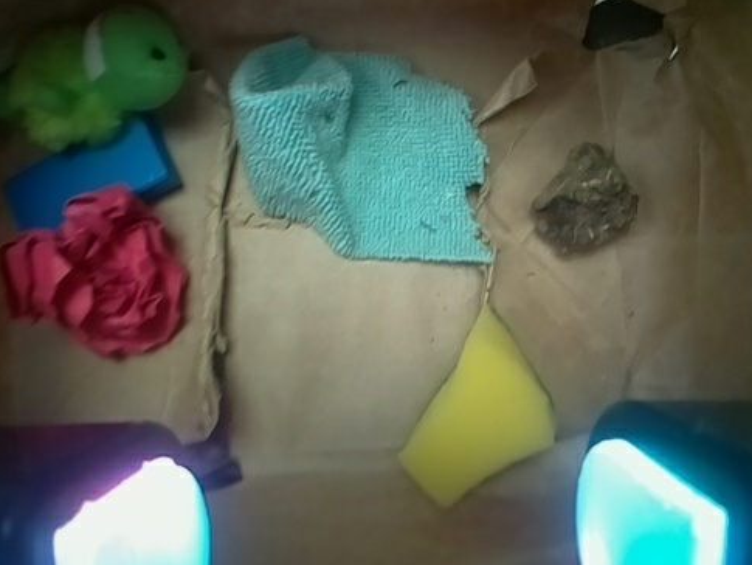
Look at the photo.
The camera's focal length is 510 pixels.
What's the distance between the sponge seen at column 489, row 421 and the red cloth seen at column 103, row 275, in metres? My estimate is 0.138 metres.
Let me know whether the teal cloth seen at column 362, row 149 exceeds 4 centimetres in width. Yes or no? yes
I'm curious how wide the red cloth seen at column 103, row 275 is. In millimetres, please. I'd estimate 54 millimetres.
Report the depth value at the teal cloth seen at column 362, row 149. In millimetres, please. Its depth is about 204 millimetres.
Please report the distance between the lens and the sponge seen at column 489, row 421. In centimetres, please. It's about 16.8 centimetres away.
